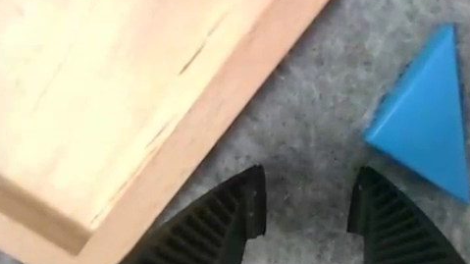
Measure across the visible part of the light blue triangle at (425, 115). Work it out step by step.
Physical size ~ 2.2 cm
Opposite edges: (370, 121), (461, 112)
Size in the image = sqrt((461 - 370)**2 + (121 - 112)**2) = 91 px
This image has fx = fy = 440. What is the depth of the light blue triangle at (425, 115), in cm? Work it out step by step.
Depth = focal length * physical size / size in the image = 440 * 2.2 / 91 = 10.6 cm
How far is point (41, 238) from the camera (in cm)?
11.0
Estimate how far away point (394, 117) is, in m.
0.109
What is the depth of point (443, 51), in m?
0.105
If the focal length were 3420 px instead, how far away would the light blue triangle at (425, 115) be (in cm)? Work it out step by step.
Depth = focal length * physical size / size in the image = 3420 * 2.2 / 91 = 82.7 cm
